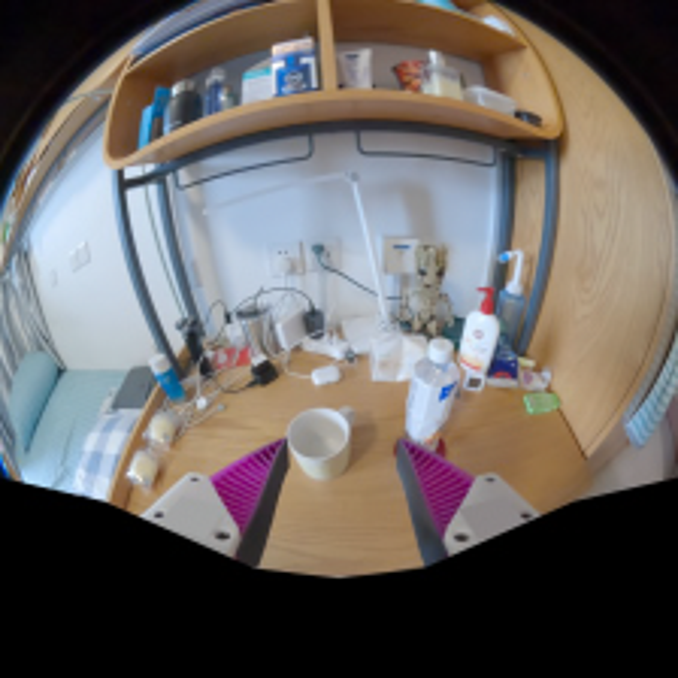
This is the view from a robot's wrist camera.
The white cup seen at (319,443) or point (470,267): which one is nearer the camera?
Options: the white cup seen at (319,443) | point (470,267)
Answer: the white cup seen at (319,443)
How much distance separates the camera from the wooden shelf seen at (334,116)?
Options: 31.7 cm | 56.8 cm
Answer: 31.7 cm
Give me the range from the camera to the red-capped white bottle seen at (479,337).
Options: 23.5 cm | 46.7 cm
Answer: 46.7 cm
